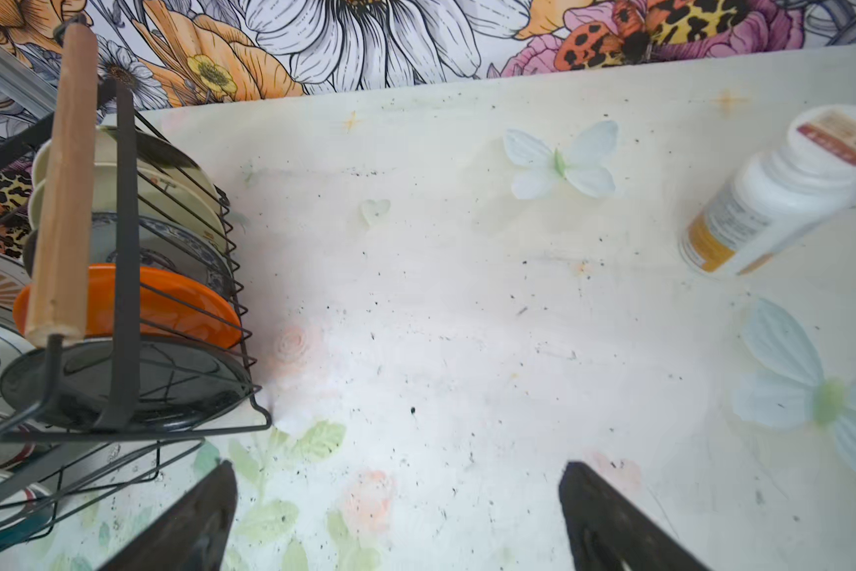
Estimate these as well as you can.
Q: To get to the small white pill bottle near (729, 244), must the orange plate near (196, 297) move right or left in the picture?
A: right
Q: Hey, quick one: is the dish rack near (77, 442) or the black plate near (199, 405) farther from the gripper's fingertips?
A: black plate
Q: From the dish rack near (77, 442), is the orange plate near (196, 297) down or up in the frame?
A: up
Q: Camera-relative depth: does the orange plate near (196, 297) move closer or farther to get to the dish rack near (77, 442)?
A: closer
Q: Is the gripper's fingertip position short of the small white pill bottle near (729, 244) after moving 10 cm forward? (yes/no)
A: yes
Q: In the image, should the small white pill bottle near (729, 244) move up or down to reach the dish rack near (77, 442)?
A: down
